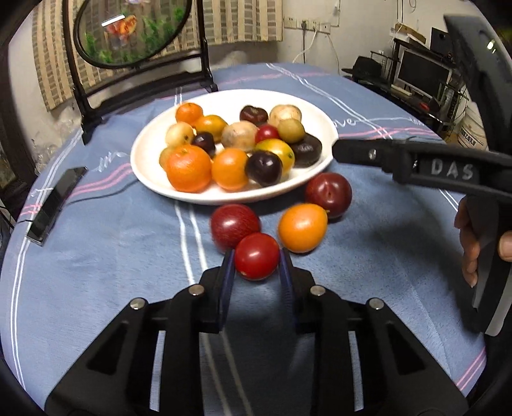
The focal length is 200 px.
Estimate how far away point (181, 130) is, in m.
0.214
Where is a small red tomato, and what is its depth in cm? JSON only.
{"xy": [256, 254], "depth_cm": 10.7}
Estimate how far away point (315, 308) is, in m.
0.069
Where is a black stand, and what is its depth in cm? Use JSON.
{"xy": [127, 96], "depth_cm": 35.8}
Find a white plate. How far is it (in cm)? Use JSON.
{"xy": [226, 104], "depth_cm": 30.1}
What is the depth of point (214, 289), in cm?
7.9
